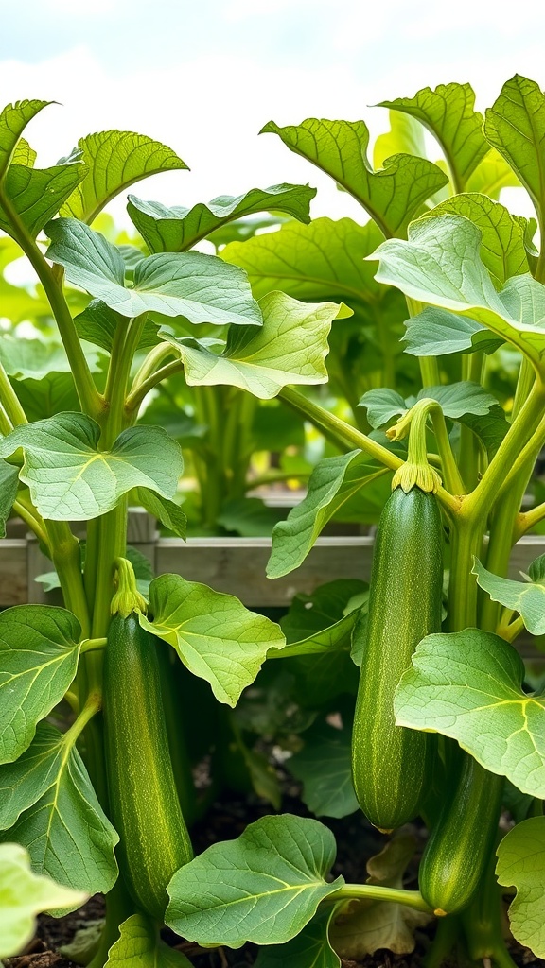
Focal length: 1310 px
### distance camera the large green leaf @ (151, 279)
The z-distance from the camera to the large green leaf @ (151, 279) is 0.826 m.

